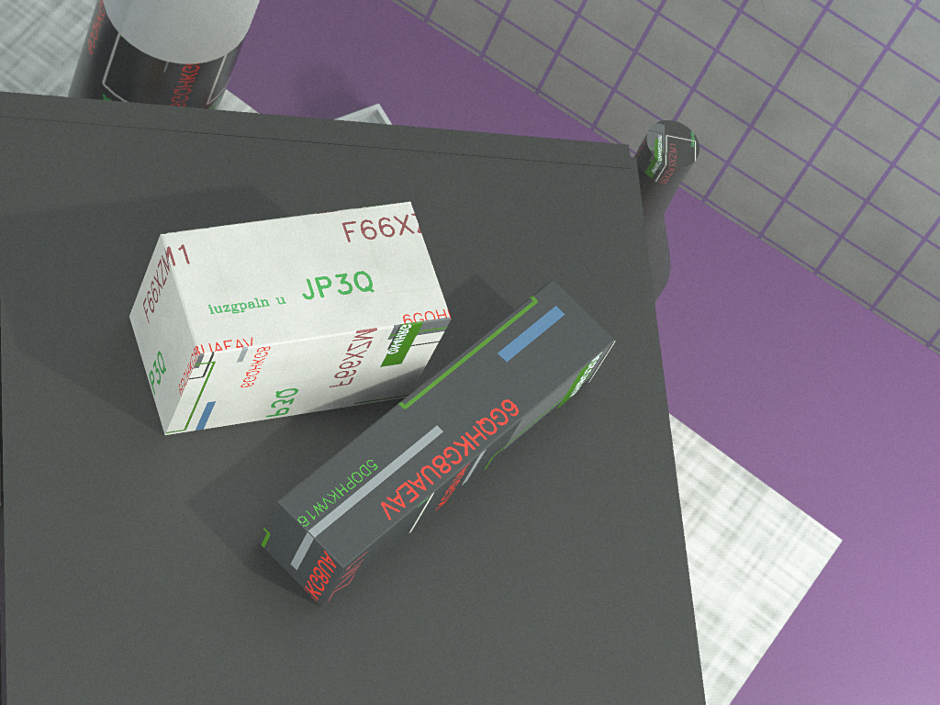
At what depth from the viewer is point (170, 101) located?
6.254 feet

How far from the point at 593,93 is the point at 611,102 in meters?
0.015

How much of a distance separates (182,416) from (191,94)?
454mm

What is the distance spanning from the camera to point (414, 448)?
1.485 metres

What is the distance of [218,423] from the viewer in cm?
150.7

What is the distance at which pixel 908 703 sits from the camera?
1.983 metres

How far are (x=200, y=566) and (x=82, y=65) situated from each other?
54.4 cm

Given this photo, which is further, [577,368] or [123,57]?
[123,57]

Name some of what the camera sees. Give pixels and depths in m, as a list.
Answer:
- box (287, 316): 1.461 m

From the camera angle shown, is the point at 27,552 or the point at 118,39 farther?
the point at 118,39

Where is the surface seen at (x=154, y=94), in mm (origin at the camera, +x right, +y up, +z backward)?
(-182, 149, -1899)

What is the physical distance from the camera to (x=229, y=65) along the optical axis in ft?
6.250

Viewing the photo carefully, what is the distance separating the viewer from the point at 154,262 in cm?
147.8

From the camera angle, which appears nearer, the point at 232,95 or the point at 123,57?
the point at 123,57

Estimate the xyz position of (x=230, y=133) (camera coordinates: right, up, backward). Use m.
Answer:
(-0.116, 0.106, -1.593)

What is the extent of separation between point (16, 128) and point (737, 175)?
86.0 cm

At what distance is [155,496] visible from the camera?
148.5 centimetres

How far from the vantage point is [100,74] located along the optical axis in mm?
1912
